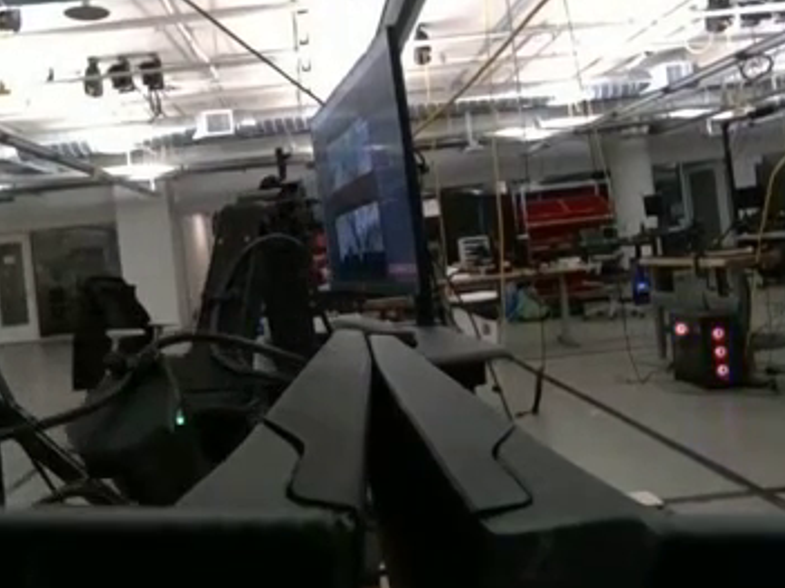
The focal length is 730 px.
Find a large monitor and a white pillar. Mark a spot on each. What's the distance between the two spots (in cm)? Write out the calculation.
Large monitor: at (367, 168), depth: about 133.1 cm
White pillar: at (625, 148), depth: about 548.5 cm
Difference in the image plane: about 240.4 cm
Depth difference = 548.5 - 133.1 = 415.4 cm
Total distance = sqrt(difference in the image plane^2 + depth difference^2) = sqrt(240.4^2 + 415.4^2) = 479.9 cm
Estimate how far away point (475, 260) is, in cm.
534.3
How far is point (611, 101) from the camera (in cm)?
534.2
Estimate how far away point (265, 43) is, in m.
5.017
